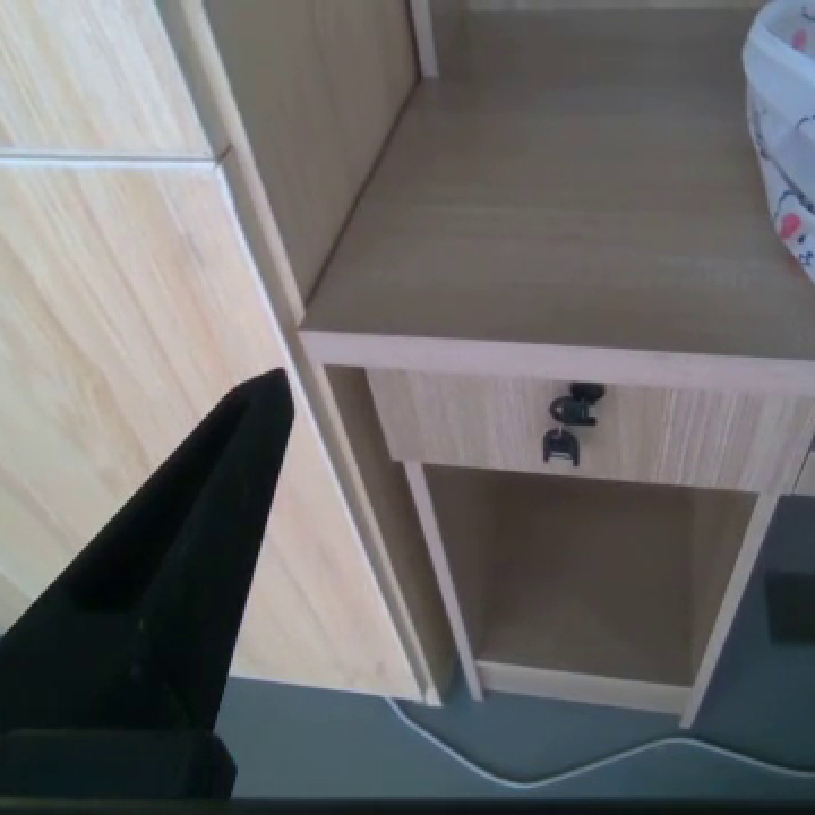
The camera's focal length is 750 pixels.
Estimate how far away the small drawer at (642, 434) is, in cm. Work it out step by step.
Actual size ≈ 28.7 cm
Endpoints: (380, 417), (807, 445)
Size in pixels = √((807 - 380)² + (445 - 417)²) = 428 px
Distance from the camera = focal length · actual size / size in pixels = 750 · 28.7 / 428 = 50.3 cm
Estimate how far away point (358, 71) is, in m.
0.517
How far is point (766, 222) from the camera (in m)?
0.493
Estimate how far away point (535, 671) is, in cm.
89.1
